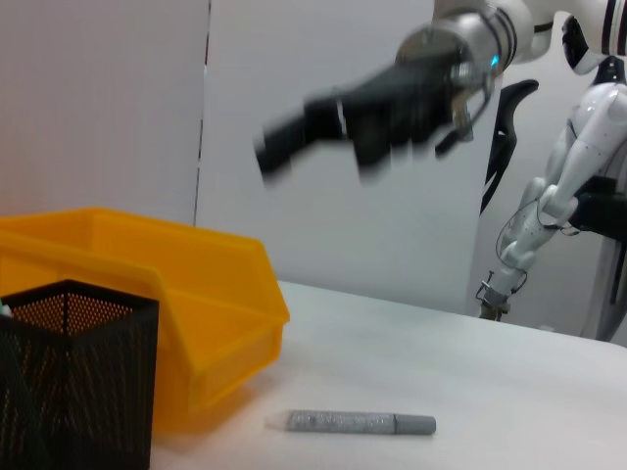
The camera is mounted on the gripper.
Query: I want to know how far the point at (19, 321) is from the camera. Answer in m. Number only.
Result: 0.31
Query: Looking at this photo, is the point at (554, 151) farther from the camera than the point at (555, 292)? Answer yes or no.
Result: No
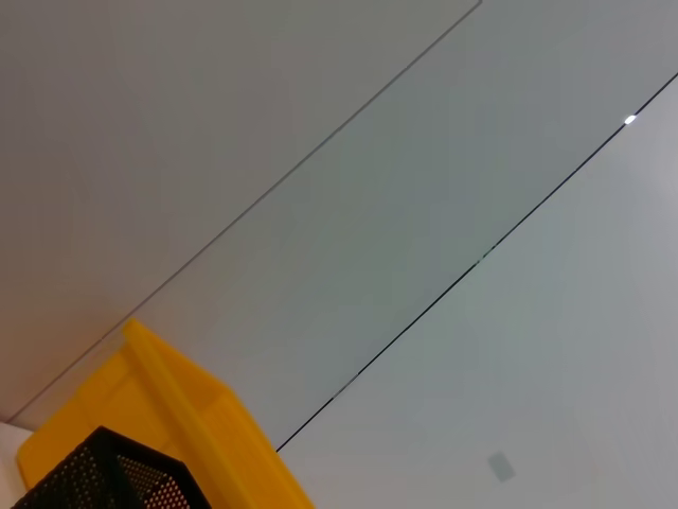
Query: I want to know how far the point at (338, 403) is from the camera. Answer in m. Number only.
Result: 0.83
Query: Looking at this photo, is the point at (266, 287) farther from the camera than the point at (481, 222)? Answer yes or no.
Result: No
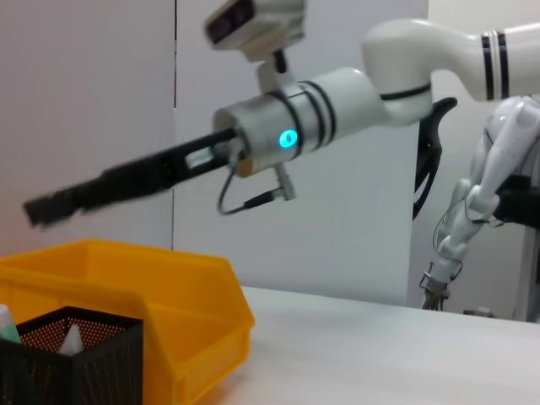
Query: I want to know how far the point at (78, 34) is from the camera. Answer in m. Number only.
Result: 0.87
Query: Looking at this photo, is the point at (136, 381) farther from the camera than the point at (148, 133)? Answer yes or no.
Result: No
